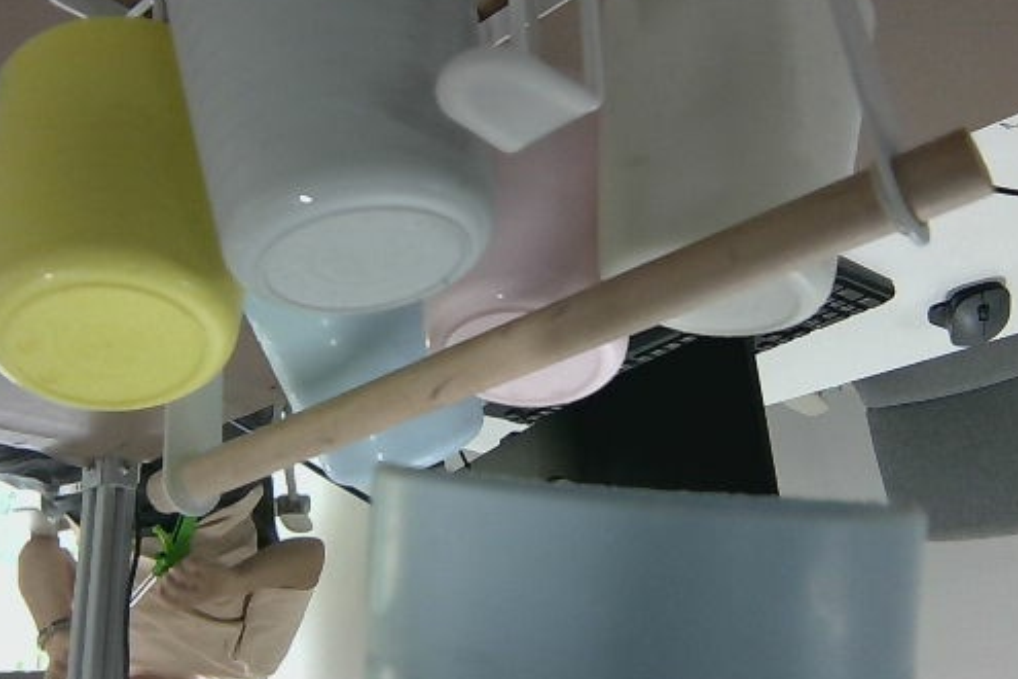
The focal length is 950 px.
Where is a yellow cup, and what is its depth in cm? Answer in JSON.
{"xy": [110, 295], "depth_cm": 20.9}
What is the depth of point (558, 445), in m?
0.720
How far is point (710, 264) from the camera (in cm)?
19.2
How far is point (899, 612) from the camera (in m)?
0.119
